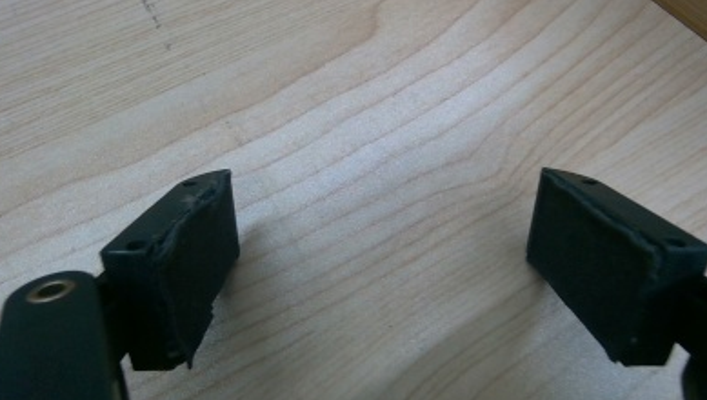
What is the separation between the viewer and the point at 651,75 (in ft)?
0.411

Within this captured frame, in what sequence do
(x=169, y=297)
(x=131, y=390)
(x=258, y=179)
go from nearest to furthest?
(x=169, y=297)
(x=131, y=390)
(x=258, y=179)

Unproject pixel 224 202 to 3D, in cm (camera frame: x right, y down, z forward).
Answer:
(-2.8, 0.1, 8.6)

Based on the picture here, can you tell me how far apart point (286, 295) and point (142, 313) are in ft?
0.125

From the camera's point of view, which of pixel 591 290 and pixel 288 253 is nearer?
pixel 591 290

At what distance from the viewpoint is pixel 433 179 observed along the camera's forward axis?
0.361ft

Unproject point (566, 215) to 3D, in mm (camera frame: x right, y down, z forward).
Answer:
(44, 3, 80)

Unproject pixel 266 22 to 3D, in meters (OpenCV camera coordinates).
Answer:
(-0.030, -0.060, 0.135)

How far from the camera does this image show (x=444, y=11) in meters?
0.137

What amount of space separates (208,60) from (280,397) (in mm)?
102

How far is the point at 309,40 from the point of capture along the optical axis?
13.1 cm

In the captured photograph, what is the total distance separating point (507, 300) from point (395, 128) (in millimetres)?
57

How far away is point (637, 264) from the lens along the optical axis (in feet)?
0.210

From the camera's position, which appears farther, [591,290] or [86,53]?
[86,53]

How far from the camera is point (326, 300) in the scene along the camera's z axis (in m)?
0.096

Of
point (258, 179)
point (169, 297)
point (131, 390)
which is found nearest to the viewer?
point (169, 297)

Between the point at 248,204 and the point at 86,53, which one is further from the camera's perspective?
the point at 86,53

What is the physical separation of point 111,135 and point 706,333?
14.3 centimetres

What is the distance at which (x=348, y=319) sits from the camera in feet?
0.310

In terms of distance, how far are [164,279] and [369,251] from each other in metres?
0.052

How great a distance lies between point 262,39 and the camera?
0.132 m

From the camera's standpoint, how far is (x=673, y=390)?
0.289 feet

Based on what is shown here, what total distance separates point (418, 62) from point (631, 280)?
0.089 metres
